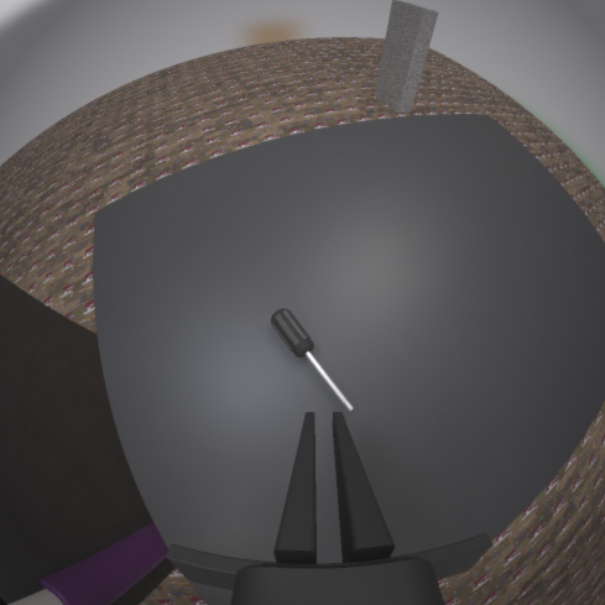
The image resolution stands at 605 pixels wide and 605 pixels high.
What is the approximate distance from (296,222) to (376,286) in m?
0.13

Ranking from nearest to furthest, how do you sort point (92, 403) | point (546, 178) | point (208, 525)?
point (208, 525) < point (546, 178) < point (92, 403)

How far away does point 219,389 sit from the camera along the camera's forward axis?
254 mm

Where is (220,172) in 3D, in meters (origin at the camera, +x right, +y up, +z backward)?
(-0.125, 0.193, -0.371)

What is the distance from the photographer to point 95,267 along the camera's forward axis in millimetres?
309

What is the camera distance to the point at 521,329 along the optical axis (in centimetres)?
27.3

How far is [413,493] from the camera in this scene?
0.691ft

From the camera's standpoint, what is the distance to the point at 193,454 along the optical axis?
0.23 metres

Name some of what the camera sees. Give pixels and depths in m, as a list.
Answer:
- screwdriver [301,345]: 0.250 m

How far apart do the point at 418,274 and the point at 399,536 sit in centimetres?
29.2

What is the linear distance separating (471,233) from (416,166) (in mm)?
145

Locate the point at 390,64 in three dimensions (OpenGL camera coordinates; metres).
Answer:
(0.705, 1.985, -1.615)

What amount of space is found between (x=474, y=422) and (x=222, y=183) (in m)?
0.44

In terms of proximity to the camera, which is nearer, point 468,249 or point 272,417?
point 272,417

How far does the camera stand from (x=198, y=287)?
29.7 centimetres

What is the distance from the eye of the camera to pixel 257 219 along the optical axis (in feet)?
1.09

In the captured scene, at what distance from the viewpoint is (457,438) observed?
0.753 ft

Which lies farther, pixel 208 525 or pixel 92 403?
pixel 92 403
